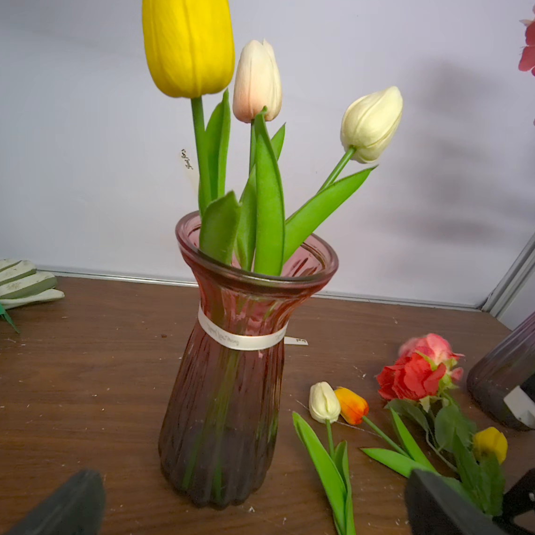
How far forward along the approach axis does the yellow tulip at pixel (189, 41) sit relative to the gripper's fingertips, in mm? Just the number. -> 85
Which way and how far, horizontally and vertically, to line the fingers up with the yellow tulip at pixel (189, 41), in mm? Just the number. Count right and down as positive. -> (-23, -114)
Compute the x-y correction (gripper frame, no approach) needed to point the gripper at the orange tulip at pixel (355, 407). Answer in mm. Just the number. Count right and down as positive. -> (123, 189)
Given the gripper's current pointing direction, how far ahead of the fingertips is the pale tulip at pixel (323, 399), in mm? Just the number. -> 217
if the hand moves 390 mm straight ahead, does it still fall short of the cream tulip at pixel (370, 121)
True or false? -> False.
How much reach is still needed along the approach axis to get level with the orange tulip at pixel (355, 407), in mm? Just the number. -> 215
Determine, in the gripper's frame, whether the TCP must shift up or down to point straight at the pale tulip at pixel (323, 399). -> down
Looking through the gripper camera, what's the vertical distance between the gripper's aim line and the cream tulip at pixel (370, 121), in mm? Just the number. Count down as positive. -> -90
